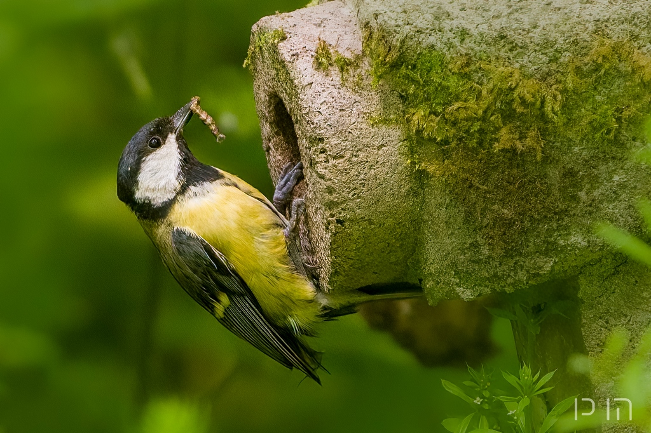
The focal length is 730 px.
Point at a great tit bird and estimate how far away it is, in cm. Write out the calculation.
Position in the image: (229, 242)
Opposite edges: (133, 138), (320, 367)
Span in the image = √((320 − 133)² + (367 − 138)²) = 296 px
Physical span ≈ 10.8 cm
Distance = focal length × physical span / span in the image = 730 × 10.8 / 296 = 26.6 cm
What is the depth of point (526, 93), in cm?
20.1
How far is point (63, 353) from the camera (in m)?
0.334
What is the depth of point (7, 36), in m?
0.309
